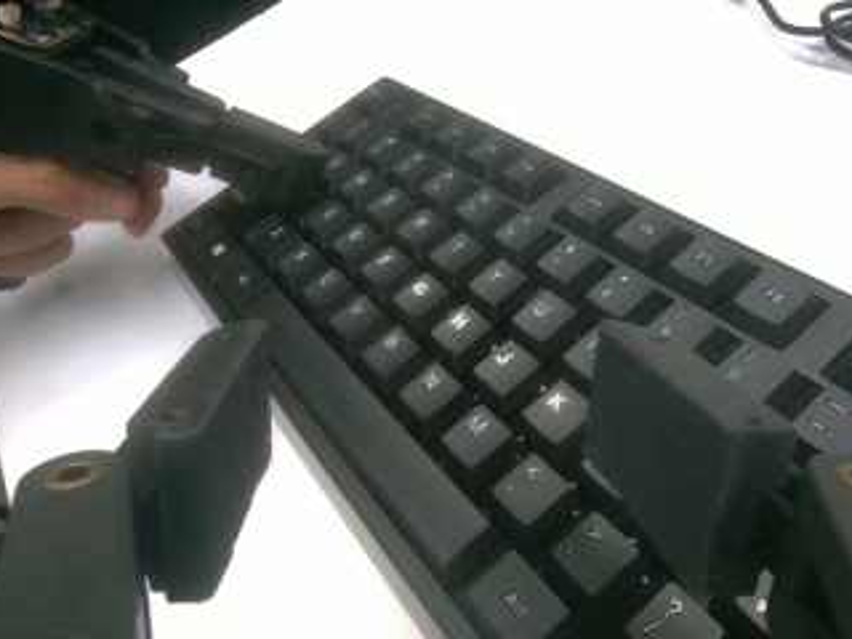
The space bar — how wide is it in reality?
A. 3.0 centimeters
B. 1.7 centimeters
Answer:
B
Estimate, in the real 3D scene, the distance from the space bar at 437,520 to the keyboard at 435,286.
A. 7.2 centimeters
B. 3.6 centimeters
Answer:
A
The keyboard is how far from the camera?
A. 10.2 centimeters
B. 18.0 centimeters
Answer:
B
